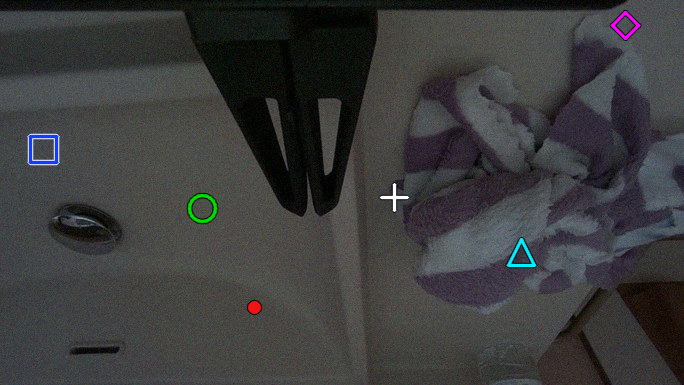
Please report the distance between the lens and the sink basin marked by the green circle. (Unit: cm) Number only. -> 36.3
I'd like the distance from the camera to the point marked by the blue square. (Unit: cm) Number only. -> 31.5
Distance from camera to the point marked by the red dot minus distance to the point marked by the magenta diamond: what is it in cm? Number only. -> 24.4
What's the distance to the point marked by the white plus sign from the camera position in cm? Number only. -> 25.4
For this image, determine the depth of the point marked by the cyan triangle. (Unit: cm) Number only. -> 17.8
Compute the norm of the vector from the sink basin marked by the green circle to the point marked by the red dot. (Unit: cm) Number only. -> 14.0
